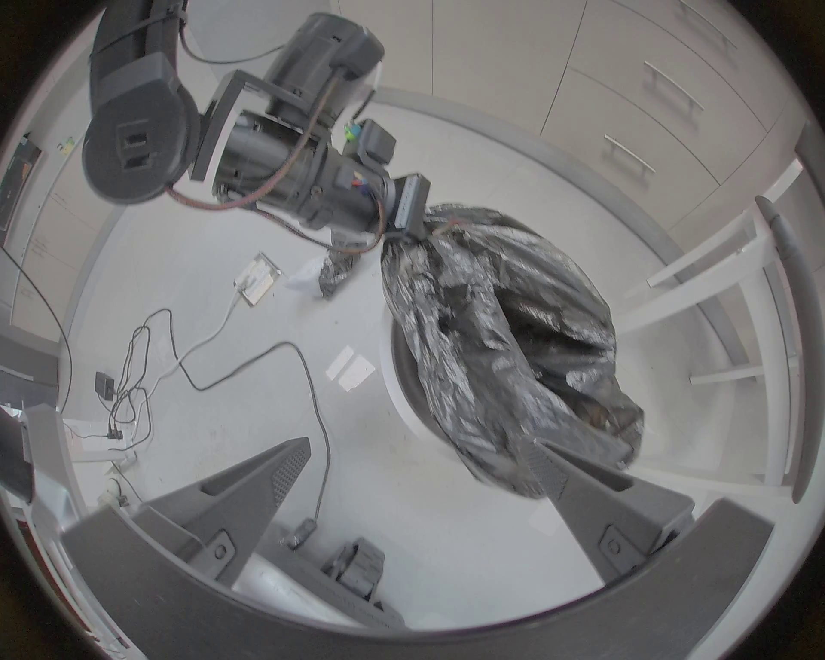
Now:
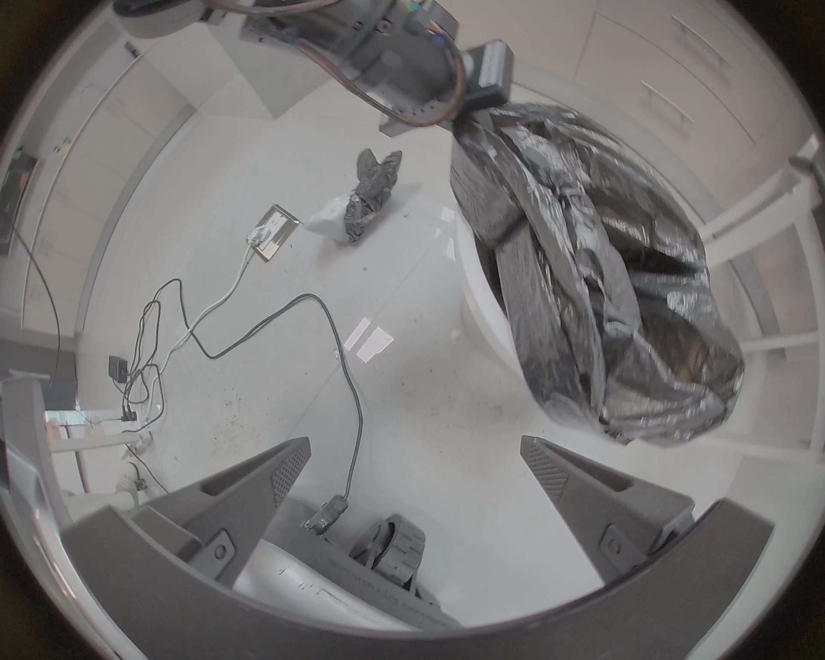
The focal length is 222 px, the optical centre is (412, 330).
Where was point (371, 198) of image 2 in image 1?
[342, 261]
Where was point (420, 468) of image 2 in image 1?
[381, 497]
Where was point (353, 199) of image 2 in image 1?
[327, 262]
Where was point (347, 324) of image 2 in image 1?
[320, 370]
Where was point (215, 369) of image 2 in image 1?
[201, 401]
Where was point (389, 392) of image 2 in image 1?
[353, 432]
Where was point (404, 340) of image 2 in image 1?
[367, 387]
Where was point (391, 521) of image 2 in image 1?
[356, 543]
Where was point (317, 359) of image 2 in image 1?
[293, 400]
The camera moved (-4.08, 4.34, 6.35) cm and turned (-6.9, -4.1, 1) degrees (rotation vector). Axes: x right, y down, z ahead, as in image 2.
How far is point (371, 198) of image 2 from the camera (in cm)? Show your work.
In image 1: (342, 261)
Lens distortion: too large to triangulate
Depth ≈ 34.9 cm
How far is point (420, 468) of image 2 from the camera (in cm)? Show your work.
In image 1: (381, 497)
Lens distortion: too large to triangulate
Depth ≈ 33.7 cm
